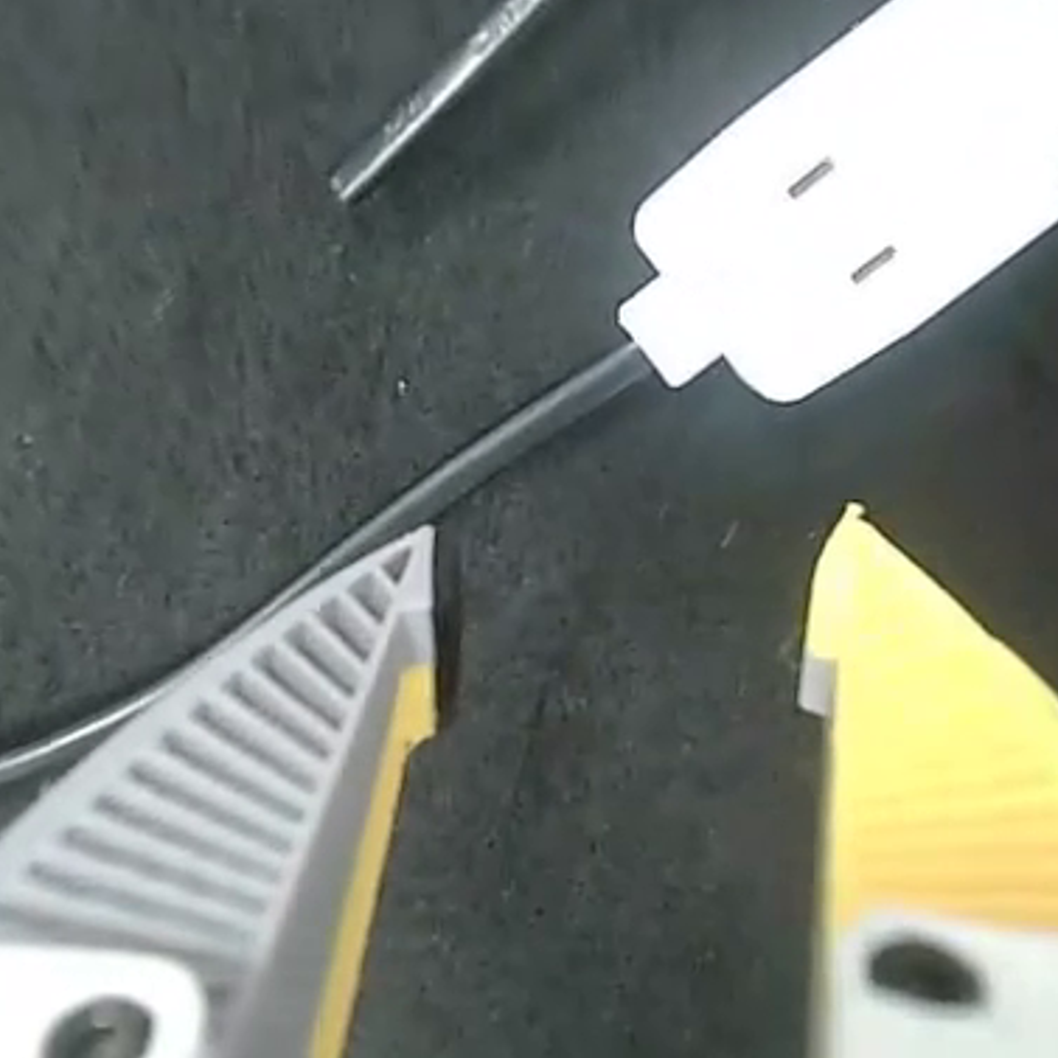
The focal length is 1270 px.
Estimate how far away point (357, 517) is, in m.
0.161
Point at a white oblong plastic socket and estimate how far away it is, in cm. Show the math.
Location: (882, 217)
Edge pixels: (824, 51), (989, 274)
Apparent span = sqrt((989 - 824)**2 + (274 - 51)**2) = 277 px
Real span ~ 3.0 cm
Distance = focal length * real span / apparent span = 1270 * 3.0 / 277 = 13.8 cm
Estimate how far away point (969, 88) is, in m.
0.133
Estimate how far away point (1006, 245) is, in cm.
13.8
